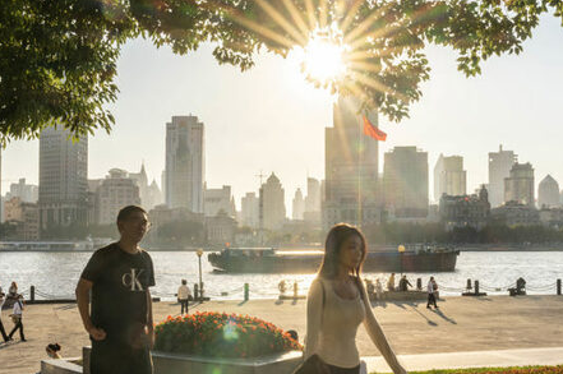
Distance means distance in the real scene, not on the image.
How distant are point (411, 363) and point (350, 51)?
31.1 feet

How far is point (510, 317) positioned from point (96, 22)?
23.9 metres

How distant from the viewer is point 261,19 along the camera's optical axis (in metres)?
7.43

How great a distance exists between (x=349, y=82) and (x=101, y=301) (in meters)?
3.88

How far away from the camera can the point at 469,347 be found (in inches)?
738

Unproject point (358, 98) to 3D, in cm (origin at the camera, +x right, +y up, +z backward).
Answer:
(92, 105, -813)

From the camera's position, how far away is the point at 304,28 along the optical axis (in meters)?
7.29

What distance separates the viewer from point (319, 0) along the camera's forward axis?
281 inches

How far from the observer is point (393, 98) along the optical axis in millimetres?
7627

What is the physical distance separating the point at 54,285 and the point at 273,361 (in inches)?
2751

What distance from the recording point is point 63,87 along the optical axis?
27.6ft

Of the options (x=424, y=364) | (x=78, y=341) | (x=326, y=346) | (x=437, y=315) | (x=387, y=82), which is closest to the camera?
(x=326, y=346)

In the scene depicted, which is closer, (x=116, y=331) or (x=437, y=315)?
(x=116, y=331)

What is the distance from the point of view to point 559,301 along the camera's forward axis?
3584 cm

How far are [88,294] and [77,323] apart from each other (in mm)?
20655

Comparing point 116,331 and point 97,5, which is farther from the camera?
point 97,5

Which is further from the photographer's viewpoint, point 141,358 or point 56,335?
point 56,335

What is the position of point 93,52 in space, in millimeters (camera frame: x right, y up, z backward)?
(-2232, 1589, -8024)

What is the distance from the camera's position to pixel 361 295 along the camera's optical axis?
181 inches

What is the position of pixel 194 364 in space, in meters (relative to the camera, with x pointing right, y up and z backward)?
(-0.99, -2.02, -7.56)

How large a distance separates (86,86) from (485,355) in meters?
11.6

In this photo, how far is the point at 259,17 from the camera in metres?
7.43

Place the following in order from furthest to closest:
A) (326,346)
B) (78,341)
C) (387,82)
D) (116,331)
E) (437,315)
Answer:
(437,315)
(78,341)
(387,82)
(116,331)
(326,346)
